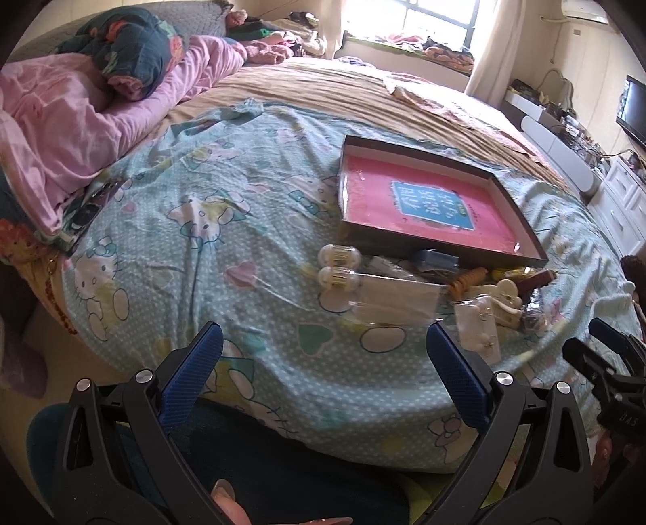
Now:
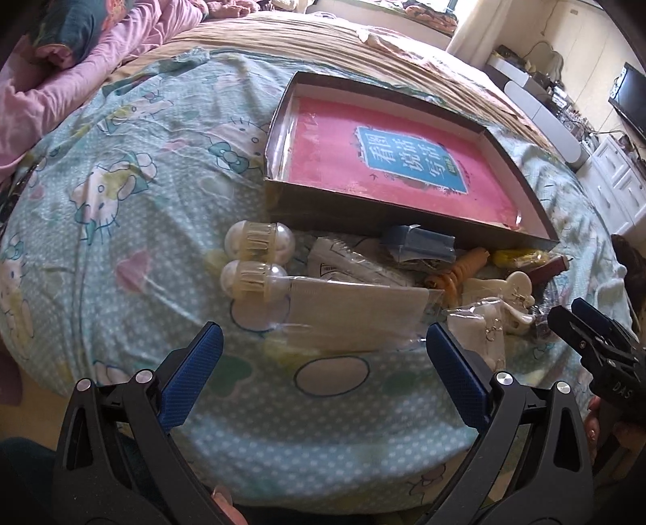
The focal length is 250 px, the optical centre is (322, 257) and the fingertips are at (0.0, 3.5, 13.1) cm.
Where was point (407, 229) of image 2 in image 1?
[427, 251]
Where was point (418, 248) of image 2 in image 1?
[434, 263]
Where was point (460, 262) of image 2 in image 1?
[464, 275]
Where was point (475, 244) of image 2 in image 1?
[477, 265]
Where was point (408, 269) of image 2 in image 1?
[429, 277]
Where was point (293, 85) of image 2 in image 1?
[344, 146]
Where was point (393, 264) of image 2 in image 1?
[419, 273]
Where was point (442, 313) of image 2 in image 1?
[451, 304]
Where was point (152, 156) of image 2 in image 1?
[242, 195]
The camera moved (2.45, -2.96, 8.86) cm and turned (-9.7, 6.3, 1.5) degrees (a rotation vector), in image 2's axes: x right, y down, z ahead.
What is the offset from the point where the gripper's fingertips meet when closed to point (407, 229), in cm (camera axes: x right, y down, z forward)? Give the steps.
Match in image 1: (427, 251)
Lens distortion: small
Corrected for the turn = (427, 251) rotated by (9.7, -6.3, -1.5) degrees = (397, 207)
Shift in y = 207 - 229 = -22 px
Pixels from centre = 207 - 257 = -50 px
Depth = (focal length * move down - pixels from centre * move ahead) / shift = (250 * (-2.96) - (-50) * 8.86) / (-22) = (-740 - (-443)) / (-22) = -297 / (-22) = 13.5 cm
Right of the camera: about 4.9 cm
Down from the camera: about -1.6 cm
Offset = (right, down, depth) - fingertips = (4.9, -1.6, 13.5) - (0.0, 3.5, 13.1) = (4.9, -5.1, 0.4) cm
Is that point where the fingertips would close? no
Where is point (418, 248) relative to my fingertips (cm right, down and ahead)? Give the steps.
Match in image 1: (434, 263)
Lens distortion: small
Corrected for the turn = (434, 263) rotated by (9.7, -6.3, -1.5) degrees = (403, 219)
Shift in y = 219 - 248 = -29 px
Pixels from centre = 219 - 257 = -38 px
Depth = (focal length * move down - pixels from centre * move ahead) / shift = (250 * (-2.96) - (-38) * 8.86) / (-29) = (-740 - (-336.68)) / (-29) = -403.32 / (-29) = 13.9 cm
Right of the camera: about 5.6 cm
Down from the camera: about -0.5 cm
Offset = (right, down, depth) - fingertips = (5.6, -0.5, 13.9) - (0.0, 3.5, 13.1) = (5.6, -4.0, 0.8) cm
Is that point where the fingertips would close? no
